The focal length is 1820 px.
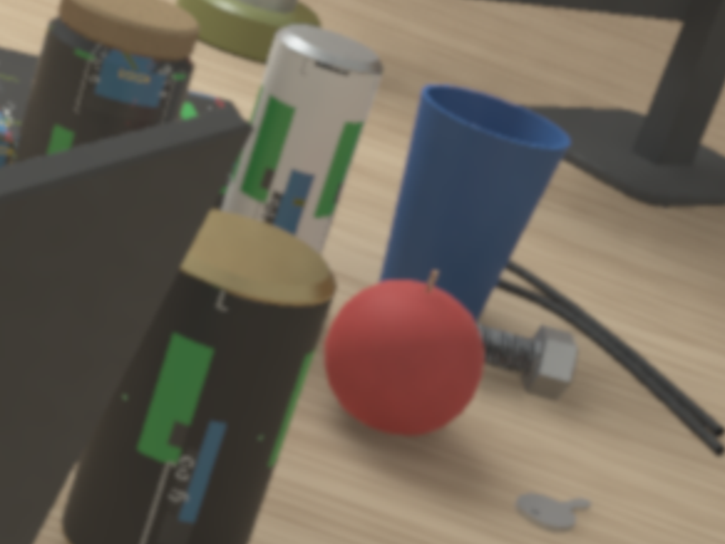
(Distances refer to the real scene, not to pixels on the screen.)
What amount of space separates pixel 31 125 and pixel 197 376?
0.293 metres

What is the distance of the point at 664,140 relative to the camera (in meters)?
1.401

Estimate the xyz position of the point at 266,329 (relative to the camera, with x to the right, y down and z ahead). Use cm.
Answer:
(-3.1, 1.8, 59.0)

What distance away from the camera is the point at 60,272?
347 mm

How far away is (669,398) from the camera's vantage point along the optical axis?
3.125 ft

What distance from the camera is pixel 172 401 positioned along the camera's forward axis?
597 mm

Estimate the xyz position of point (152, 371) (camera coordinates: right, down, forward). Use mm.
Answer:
(-69, 33, 598)

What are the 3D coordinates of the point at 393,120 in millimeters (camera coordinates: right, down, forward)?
(22, -108, 1313)

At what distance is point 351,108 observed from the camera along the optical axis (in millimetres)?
859

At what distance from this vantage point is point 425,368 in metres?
0.776

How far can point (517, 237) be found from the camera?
3.128 ft

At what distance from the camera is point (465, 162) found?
0.920 meters

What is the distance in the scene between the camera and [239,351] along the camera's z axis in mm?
591
